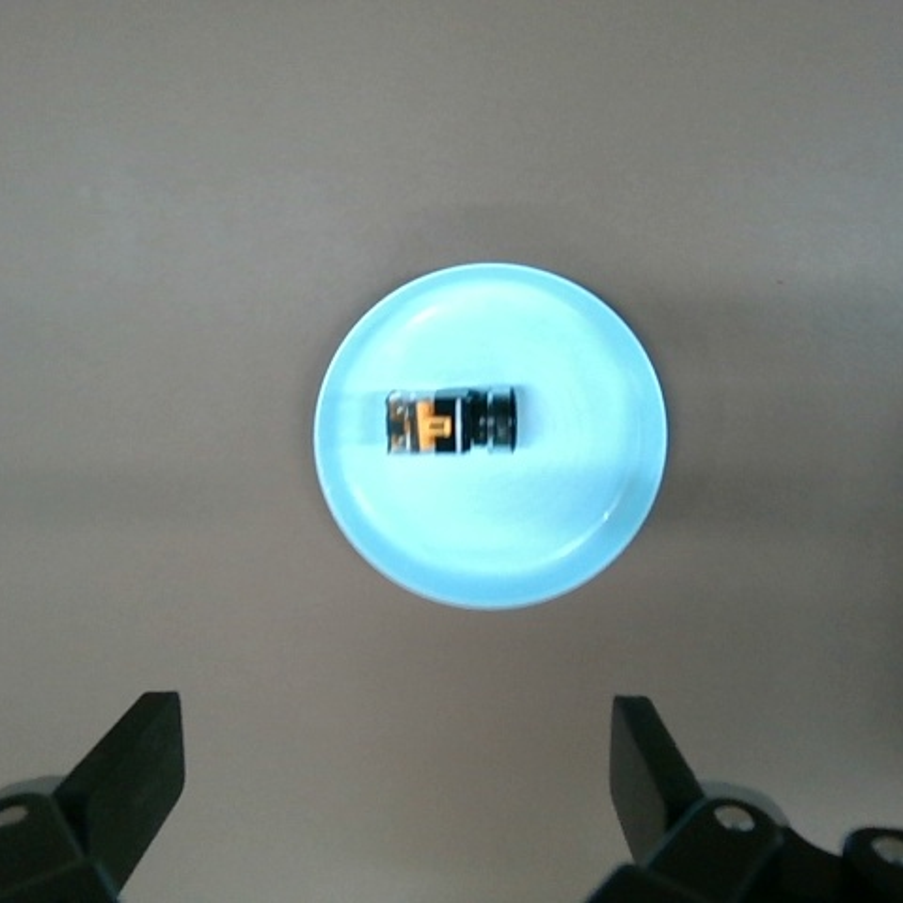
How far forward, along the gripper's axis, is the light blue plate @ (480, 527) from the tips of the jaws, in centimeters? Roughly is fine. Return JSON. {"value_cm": 25}
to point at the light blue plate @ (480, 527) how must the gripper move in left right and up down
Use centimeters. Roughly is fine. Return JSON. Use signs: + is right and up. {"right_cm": 3, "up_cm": 0}
